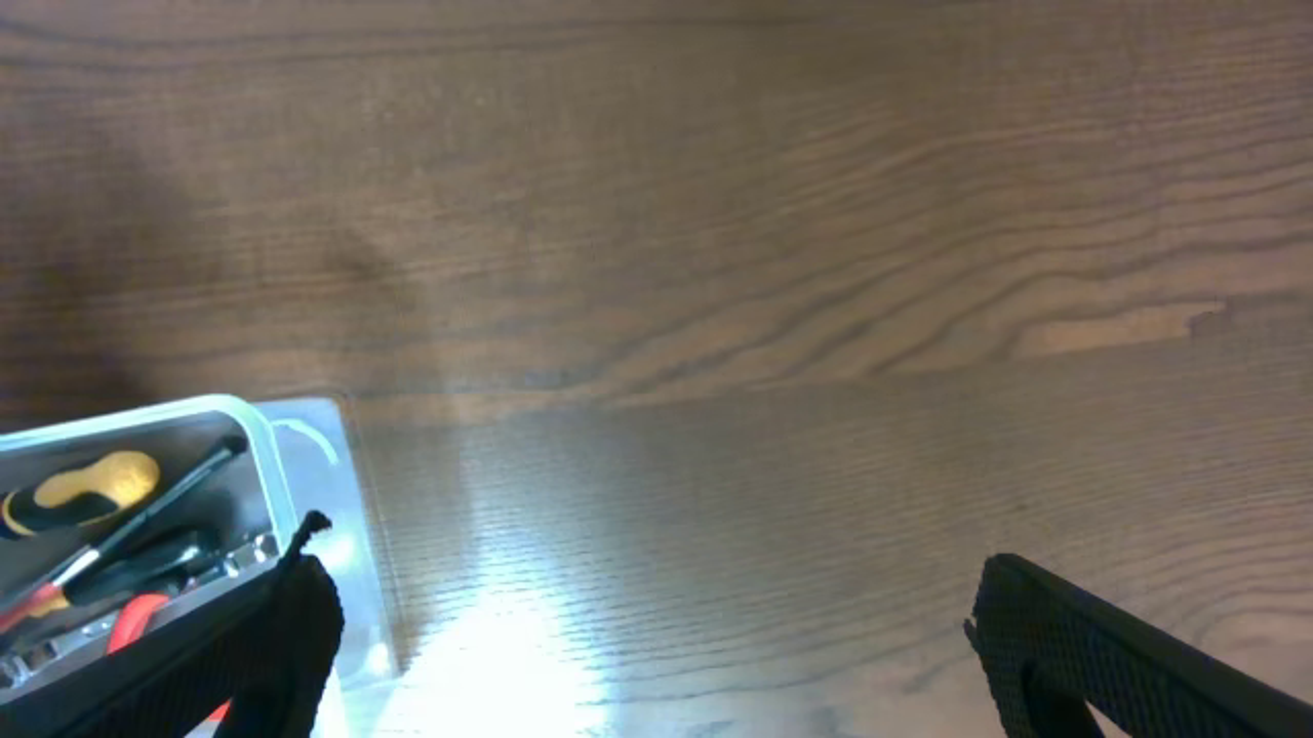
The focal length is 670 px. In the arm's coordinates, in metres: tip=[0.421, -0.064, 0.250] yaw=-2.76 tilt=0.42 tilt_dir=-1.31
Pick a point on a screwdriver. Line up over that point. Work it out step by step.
Screwdriver: pixel (93, 490)
Where the gripper would land: (627, 426)
Gap right in the image ≈ -0.255 m
Gap up in the image ≈ -0.028 m
Image right, in the arm's axes = (cos(yaw), sin(yaw)) = (cos(-2.76), sin(-2.76)) = (-0.928, -0.372)
Image up, in the arm's axes = (-sin(yaw), cos(yaw)) = (0.372, -0.928)
Move = gap right * image right + gap up * image up = -0.255 * (-0.928, -0.372) + (-0.028) * (0.372, -0.928) = (0.226, 0.121) m
New position = tip + move = (0.421, -0.064) + (0.226, 0.121) = (0.647, 0.057) m
Length of the move = sqrt(0.226^2 + 0.121^2) = 0.256 m
Already lined up (within 0.02 m)? 0.256 >= 0.02, so no
